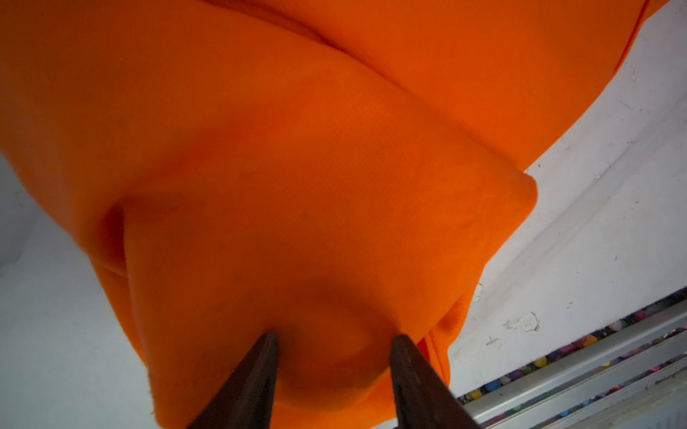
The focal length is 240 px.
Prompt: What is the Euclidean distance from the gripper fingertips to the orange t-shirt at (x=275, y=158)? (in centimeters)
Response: 7.4 cm.

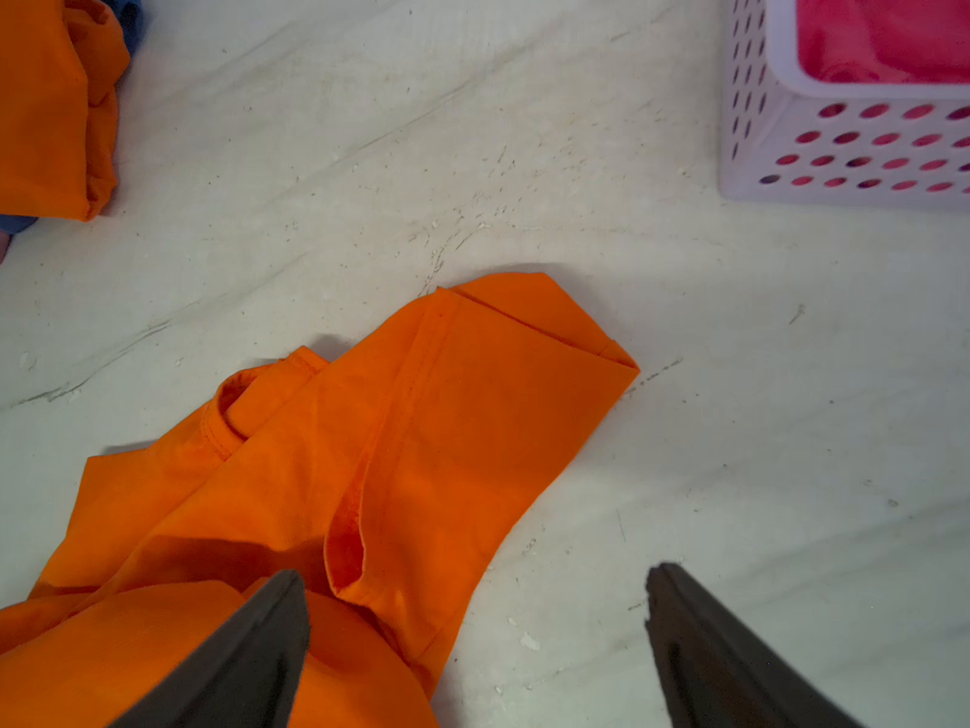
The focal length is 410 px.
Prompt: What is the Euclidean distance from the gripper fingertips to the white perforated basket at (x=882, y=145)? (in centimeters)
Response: 23.4 cm.

